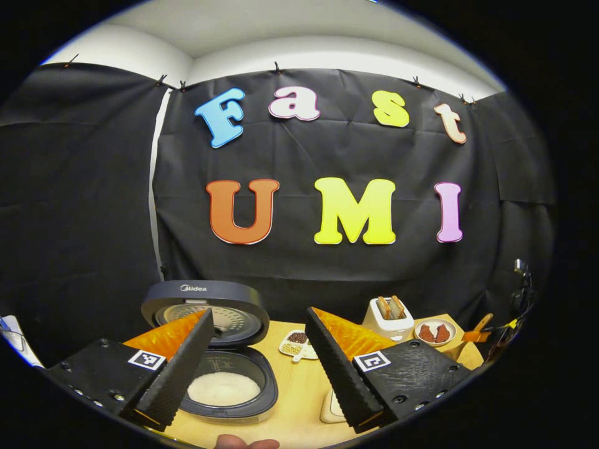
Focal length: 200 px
The actual distance between the point at x=173, y=186 and the point at x=402, y=335 is close to 111.4 cm.
A straight line from the point at x=322, y=269 to the point at x=114, y=146 would be 111.1 cm long.
The Euclidean distance from the point at x=298, y=178 to the point at x=137, y=353 measures 81.7 cm.
The point at x=137, y=353 sits 5.0 cm from the camera.
The point at x=402, y=335 sits 42.3 cm from the camera.
